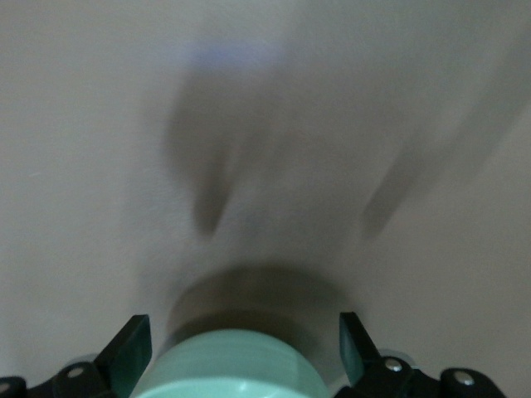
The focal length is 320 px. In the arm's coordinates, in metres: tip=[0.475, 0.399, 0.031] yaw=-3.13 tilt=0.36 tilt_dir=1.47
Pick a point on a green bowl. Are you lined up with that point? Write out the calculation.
Green bowl: at (220, 364)
Where the gripper would land: (250, 277)
Gap right in the picture ≈ -0.012 m
Gap up in the picture ≈ -0.017 m
Picture right, in the arm's axes = (cos(yaw), sin(yaw)) = (cos(-3.13), sin(-3.13)) = (-1.000, -0.012)
Picture up, in the arm's axes = (-sin(yaw), cos(yaw)) = (0.012, -1.000)
Move = gap right × picture right + gap up × picture up = -0.012 × (-1.000, -0.012) + (-0.017) × (0.012, -1.000) = (0.012, 0.017) m
New position = tip + move = (0.475, 0.399) + (0.012, 0.017) = (0.487, 0.416) m
Length of the move = √(0.012² + 0.017²) = 0.021 m
Lined up (within 0.02 m)? 0.021 ≥ 0.02, so no
